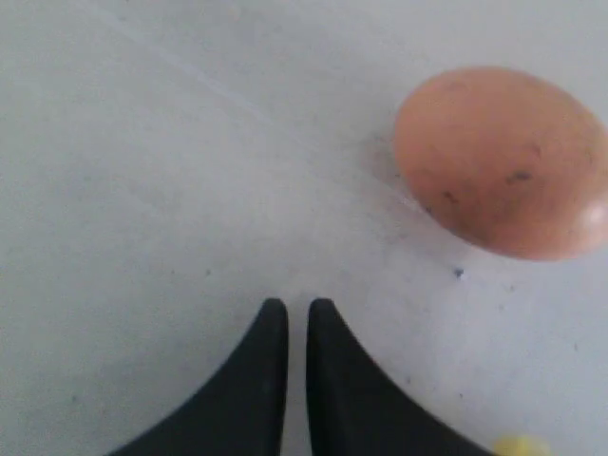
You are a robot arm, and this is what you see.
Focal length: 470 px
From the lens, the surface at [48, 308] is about 12.4 cm away.
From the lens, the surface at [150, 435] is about 6.3 cm away.
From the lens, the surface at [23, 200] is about 12.7 cm away.
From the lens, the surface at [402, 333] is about 13.5 cm away.
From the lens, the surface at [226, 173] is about 13.4 cm away.
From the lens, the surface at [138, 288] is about 12.7 cm away.
